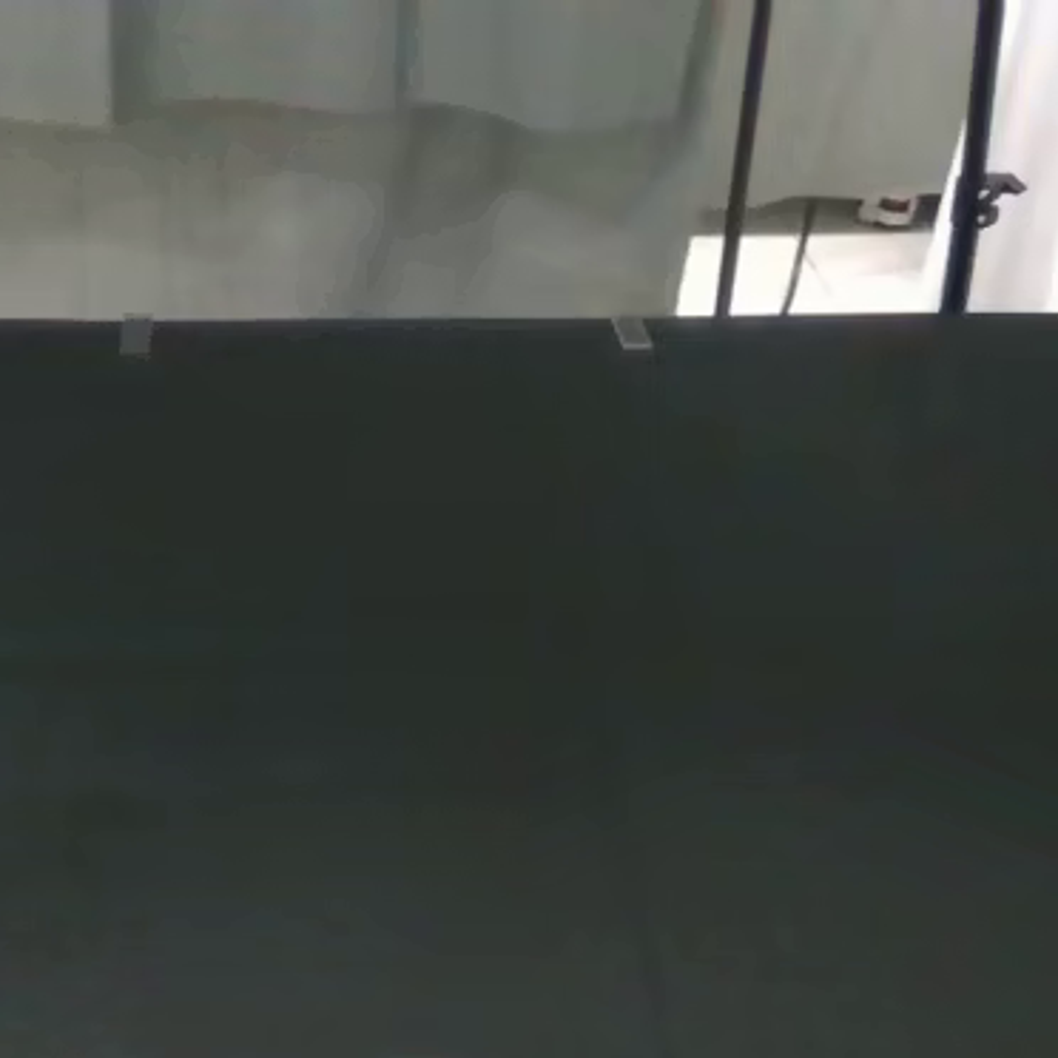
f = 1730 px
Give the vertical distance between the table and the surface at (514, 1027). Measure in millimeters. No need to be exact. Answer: 0
